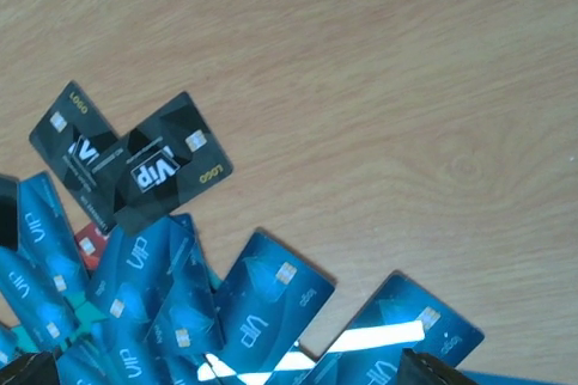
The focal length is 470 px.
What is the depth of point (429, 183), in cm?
22.4
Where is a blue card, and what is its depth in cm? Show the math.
Position in the image: (271, 295)
Opposite edges: (223, 283), (298, 336)
Size in pixels = sqrt((298 - 223)**2 + (336 - 283)**2) = 92 px
True size ~ 5.3 cm
Distance = focal length * true size / size in pixels = 470 * 5.3 / 92 = 27.1 cm
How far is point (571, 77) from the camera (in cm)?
19.3
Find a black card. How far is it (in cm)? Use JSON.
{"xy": [72, 138], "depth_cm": 29.8}
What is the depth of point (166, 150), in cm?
27.4
